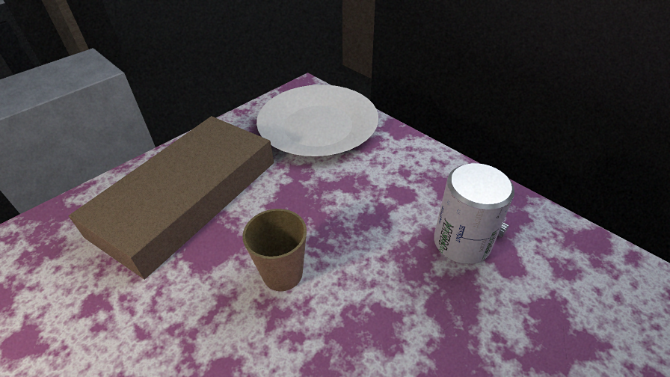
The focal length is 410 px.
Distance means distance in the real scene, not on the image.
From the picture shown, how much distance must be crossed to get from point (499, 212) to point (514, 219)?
0.456 ft

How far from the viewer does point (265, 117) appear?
2.370 feet

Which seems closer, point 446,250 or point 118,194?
point 446,250

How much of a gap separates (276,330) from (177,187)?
240 millimetres

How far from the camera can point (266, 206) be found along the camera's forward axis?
0.595 metres

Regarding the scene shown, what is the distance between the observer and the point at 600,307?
0.473 metres

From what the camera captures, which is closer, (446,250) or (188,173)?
(446,250)

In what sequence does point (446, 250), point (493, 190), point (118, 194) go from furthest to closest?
1. point (118, 194)
2. point (446, 250)
3. point (493, 190)

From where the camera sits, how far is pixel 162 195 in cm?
54.8

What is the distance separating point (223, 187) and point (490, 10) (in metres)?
0.566

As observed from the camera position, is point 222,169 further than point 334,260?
Yes

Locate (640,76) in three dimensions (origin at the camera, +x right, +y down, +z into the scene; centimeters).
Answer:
(46.5, -17.0, 62.5)

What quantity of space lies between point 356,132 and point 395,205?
0.554 ft

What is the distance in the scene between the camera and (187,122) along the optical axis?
2.328 m

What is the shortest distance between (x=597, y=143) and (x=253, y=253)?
2.091 ft

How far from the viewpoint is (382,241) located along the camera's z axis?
0.545 metres

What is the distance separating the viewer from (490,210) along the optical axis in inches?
17.42

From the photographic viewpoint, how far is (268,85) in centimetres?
259.1

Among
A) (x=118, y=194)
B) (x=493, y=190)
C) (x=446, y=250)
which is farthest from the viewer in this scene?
(x=118, y=194)

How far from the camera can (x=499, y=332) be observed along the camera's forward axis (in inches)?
17.87

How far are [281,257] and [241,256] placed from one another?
12.1 cm

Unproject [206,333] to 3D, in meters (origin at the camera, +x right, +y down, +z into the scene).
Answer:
(-0.144, 0.162, 0.460)

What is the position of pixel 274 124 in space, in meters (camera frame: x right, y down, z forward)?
(-0.105, -0.112, 0.719)
